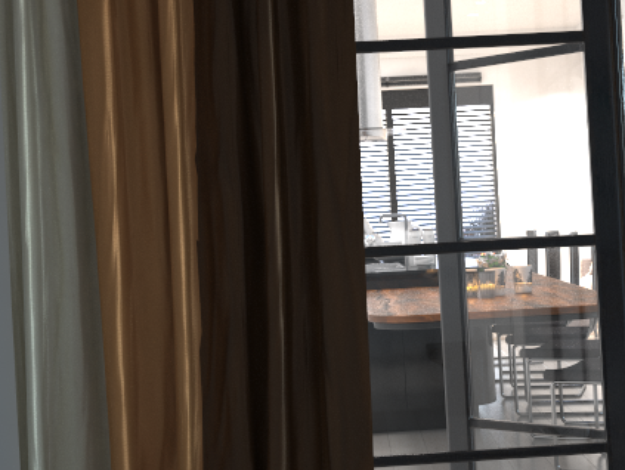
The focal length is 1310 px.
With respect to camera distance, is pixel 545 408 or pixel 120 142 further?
pixel 545 408

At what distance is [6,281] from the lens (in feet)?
10.1

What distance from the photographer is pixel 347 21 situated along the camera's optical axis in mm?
2881

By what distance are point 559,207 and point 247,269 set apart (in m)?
0.84

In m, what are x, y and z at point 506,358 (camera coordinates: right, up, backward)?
(0.49, -0.31, -3.27)

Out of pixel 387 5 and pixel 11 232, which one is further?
pixel 387 5

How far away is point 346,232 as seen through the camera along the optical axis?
9.44ft

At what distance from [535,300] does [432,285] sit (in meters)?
0.26

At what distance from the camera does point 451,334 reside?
3277mm

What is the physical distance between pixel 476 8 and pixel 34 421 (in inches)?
57.1

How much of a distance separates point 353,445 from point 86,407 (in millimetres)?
621

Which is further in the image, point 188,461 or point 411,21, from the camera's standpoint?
point 411,21

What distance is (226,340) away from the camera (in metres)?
2.96

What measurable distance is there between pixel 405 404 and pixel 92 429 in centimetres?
78

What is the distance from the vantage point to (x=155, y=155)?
298 cm

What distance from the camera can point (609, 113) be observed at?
10.7ft

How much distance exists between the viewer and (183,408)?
115 inches

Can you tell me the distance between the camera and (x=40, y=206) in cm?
301

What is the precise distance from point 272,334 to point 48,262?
0.54 meters

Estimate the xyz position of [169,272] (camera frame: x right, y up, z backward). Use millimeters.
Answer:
(-321, -84, -2988)

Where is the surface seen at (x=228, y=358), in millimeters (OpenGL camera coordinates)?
(-187, -275, -2958)
